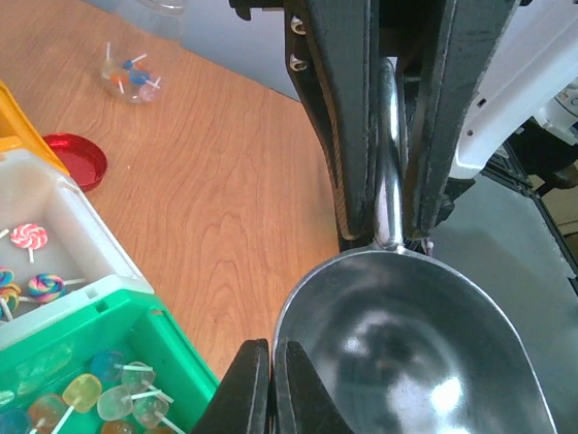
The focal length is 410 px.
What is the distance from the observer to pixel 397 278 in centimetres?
10.9

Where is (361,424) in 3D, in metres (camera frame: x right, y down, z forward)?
(0.020, 0.056, 0.110)

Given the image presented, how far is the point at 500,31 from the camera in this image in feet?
0.32

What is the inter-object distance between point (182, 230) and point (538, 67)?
33.3 cm

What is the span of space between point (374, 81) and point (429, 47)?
1.7cm

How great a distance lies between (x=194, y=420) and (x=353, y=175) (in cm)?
23.5

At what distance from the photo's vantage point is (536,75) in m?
0.33

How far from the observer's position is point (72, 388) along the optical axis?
25.2cm

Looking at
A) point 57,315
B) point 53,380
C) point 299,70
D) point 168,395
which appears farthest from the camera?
point 168,395

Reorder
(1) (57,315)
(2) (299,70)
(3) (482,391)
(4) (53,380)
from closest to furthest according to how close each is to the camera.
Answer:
1. (3) (482,391)
2. (2) (299,70)
3. (1) (57,315)
4. (4) (53,380)

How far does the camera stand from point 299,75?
5.53 inches

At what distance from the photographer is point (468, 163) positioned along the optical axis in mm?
385

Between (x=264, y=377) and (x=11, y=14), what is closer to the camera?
(x=264, y=377)

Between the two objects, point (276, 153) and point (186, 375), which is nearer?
point (186, 375)

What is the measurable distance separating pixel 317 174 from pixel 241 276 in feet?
0.72

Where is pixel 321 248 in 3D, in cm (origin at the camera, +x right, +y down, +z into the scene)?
(3.7, 3.6, 46.9)

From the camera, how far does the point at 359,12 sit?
9.6cm

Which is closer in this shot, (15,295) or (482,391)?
(482,391)

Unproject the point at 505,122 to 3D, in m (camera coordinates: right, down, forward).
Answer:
(0.187, -0.082, 0.357)

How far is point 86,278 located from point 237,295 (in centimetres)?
13.2

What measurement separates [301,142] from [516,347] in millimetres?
505

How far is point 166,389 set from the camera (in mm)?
278

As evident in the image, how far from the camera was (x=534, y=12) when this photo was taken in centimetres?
32.9
